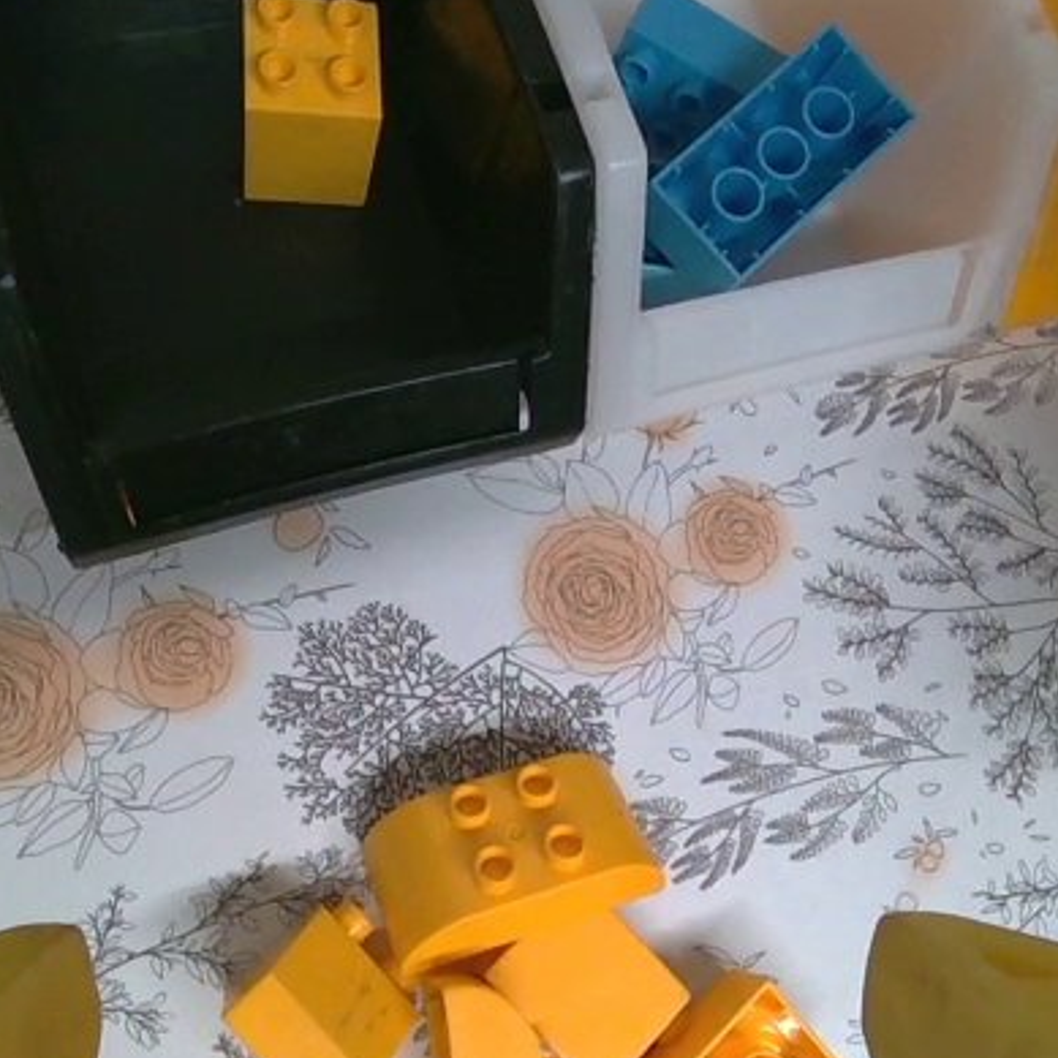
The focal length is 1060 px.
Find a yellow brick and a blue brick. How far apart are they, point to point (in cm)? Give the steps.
Yellow brick: pixel (316, 112), depth ~ 24.4 cm
Blue brick: pixel (822, 115), depth ~ 26.0 cm
Difference in the image plane ~ 12.3 cm
Depth difference = 26.0 - 24.4 = 1.6 cm
Total distance = sqrt(difference in the image plane**2 + depth difference**2) = sqrt(12.3**2 + 1.6**2) = 12.4 cm
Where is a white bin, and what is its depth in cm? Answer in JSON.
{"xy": [907, 265], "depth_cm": 25.9}
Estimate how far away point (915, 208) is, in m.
0.28
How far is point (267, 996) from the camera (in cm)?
20.9
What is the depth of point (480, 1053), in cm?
21.5
